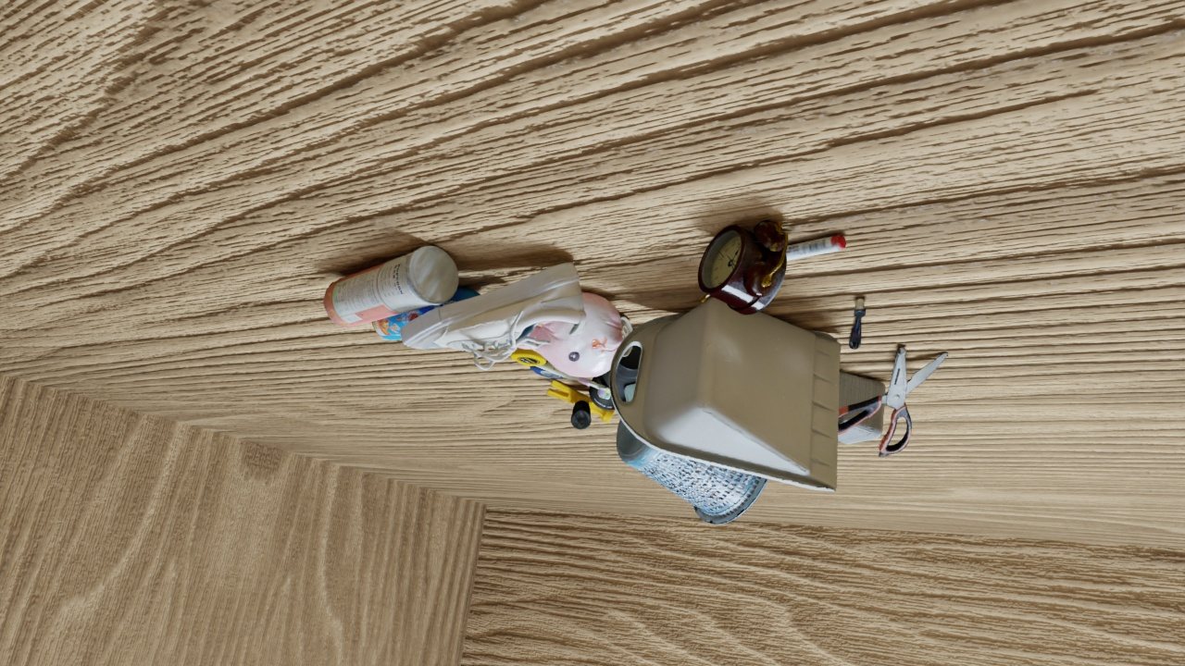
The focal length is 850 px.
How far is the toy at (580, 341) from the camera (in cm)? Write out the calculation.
Edge pixels: (532, 327), (609, 370)
Real size across the view ≈ 11.4 cm
Size in pixels = √((609 − 532)² + (370 − 327)²) = 88 px
Depth = focal length × real size ÷ size in pixels = 850 × 11.4 ÷ 88 = 110.1 cm
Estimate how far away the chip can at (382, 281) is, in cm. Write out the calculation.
Edge pixels: (323, 302), (457, 268)
Real size across the view ≈ 17.5 cm
Size in pixels = √((457 − 323)² + (302 − 268)²) = 138 px
Depth = focal length × real size ÷ size in pixels = 850 × 17.5 ÷ 138 = 107.8 cm
